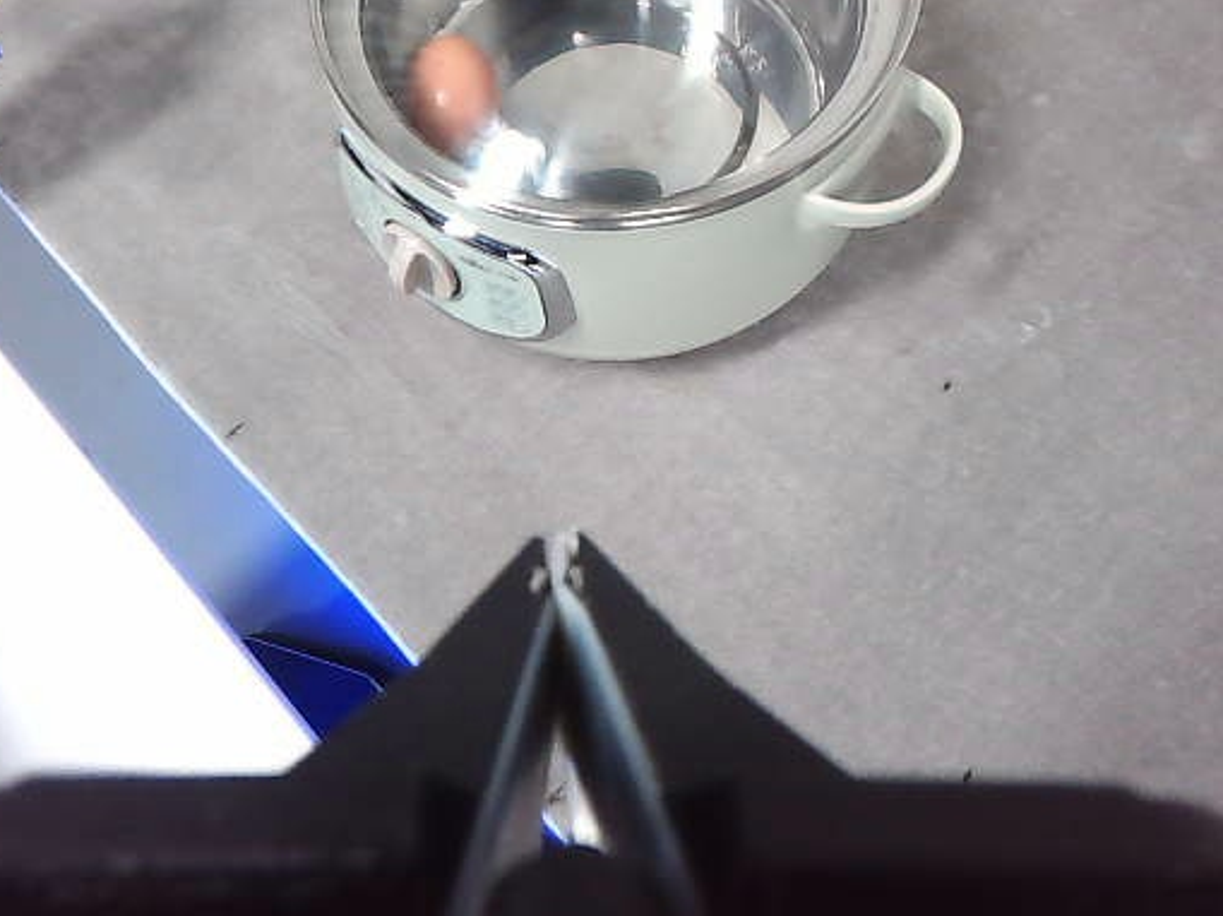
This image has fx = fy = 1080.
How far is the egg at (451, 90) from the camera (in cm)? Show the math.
True size ≈ 4.2 cm
Endpoints: (416, 55), (484, 123)
Size in pixels = √((484 - 416)² + (123 - 55)²) = 96 px
Distance = focal length × true size / size in pixels = 1080 × 4.2 / 96 = 47.2 cm
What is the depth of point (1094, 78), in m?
0.555
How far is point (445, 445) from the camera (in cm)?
49.9
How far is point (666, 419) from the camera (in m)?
0.497
